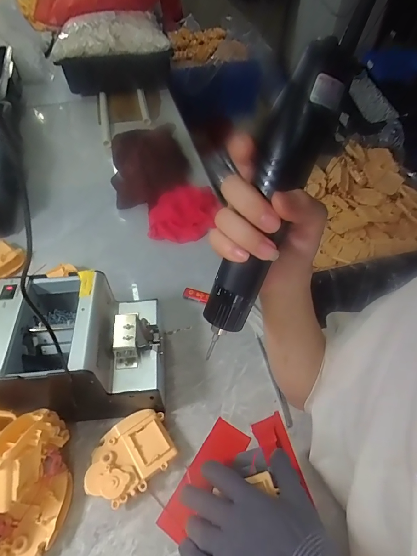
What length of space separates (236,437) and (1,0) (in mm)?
1190

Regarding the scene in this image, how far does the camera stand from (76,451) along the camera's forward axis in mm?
402

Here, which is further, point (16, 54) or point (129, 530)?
point (16, 54)

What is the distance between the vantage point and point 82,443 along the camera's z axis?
1.333 ft

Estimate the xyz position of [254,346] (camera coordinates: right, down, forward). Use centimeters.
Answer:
(6.8, 10.0, 49.0)

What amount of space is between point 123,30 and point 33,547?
1070 mm

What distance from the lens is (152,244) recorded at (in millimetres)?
619

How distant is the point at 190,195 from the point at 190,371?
34.0 cm

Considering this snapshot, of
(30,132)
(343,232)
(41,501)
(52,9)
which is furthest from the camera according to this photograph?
(52,9)

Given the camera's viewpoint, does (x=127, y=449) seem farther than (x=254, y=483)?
Yes

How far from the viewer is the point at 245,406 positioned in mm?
437

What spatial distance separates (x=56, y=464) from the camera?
1.164 ft

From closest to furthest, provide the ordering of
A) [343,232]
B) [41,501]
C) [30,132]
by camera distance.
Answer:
1. [41,501]
2. [343,232]
3. [30,132]

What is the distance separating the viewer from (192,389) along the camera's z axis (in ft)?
1.467

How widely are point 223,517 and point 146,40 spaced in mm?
1041

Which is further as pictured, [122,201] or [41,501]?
[122,201]

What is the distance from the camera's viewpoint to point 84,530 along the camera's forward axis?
0.356 m

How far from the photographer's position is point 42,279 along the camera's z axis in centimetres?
39.0

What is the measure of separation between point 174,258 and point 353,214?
1.551 feet

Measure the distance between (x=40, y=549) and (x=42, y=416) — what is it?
0.121 meters

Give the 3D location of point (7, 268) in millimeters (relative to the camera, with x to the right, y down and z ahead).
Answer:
(-329, -16, 546)

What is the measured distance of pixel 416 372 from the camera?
28.6 cm

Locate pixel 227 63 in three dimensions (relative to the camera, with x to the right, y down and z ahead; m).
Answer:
(0.079, -0.885, 1.374)
